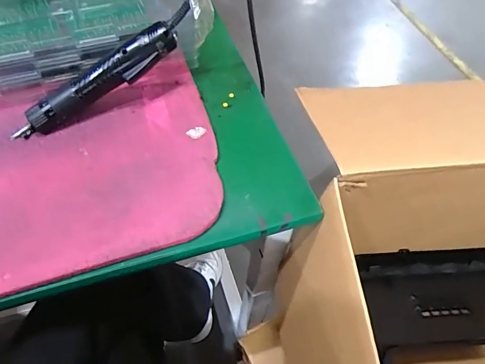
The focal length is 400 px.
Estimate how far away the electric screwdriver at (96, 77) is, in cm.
49.2
